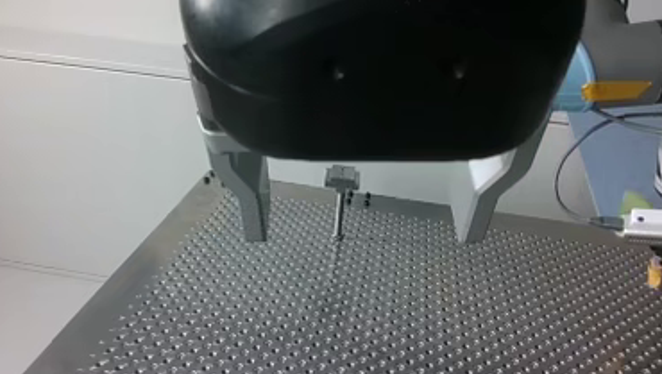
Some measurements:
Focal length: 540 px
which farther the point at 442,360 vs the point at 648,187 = the point at 648,187
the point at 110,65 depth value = 138.8 cm
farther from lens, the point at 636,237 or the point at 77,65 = the point at 77,65
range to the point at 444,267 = 73.3 cm
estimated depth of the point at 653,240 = 50.5 cm
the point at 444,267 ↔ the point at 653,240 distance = 27.6 cm
